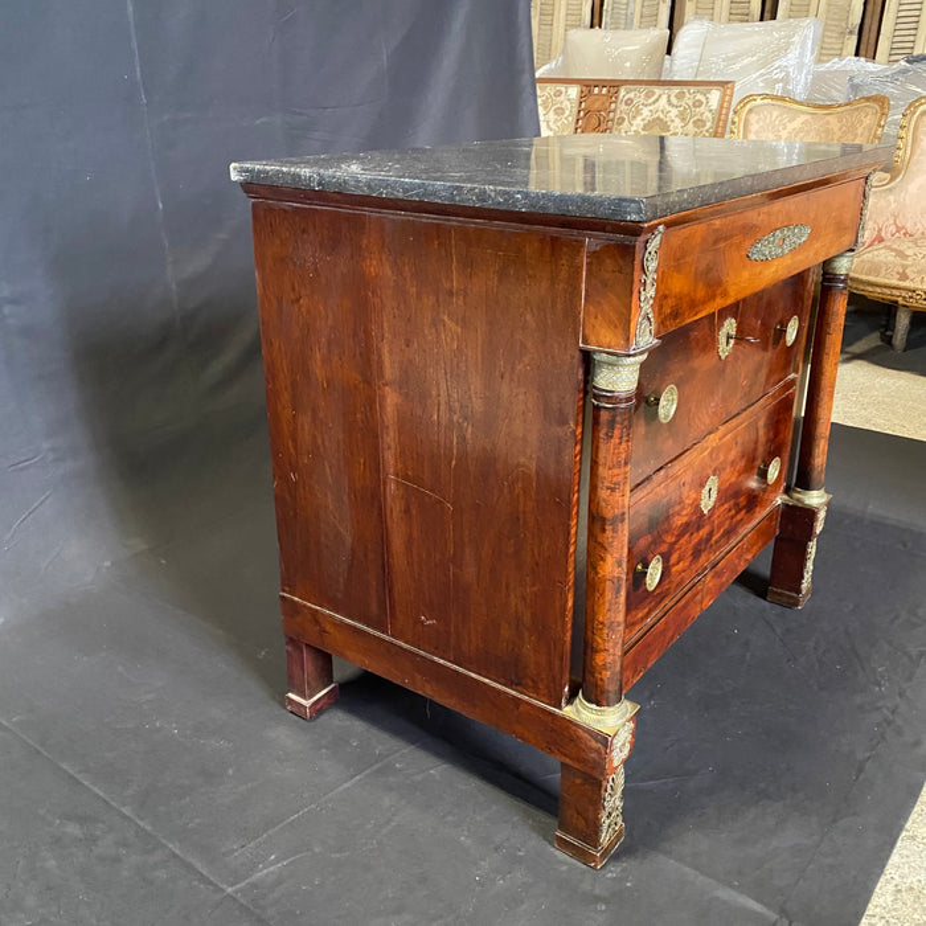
Guess how far the mahogany side panel located at (478,442) is from the lens. [centimeters]
Answer:
208cm
Determine whether the turned wooden column located at (603,617) is positioned at a distance of less than 500cm from the camera.
Answer:
yes
Depth of the wooden commode from the viewer? [centimeters]
Answer:
199cm
Estimate the distance from the camera to the gray marble top. [centimeters]
Answer:
203cm
What's the camera depth reading for the spot at (62,775)? [centimeters]
Answer:
234cm
From the camera, how far is the spot at (320,394)? [centimeters]
Answer:
223cm
Give me the range from the camera to the spot at (484,652). [centimeters]
Answer:
219cm
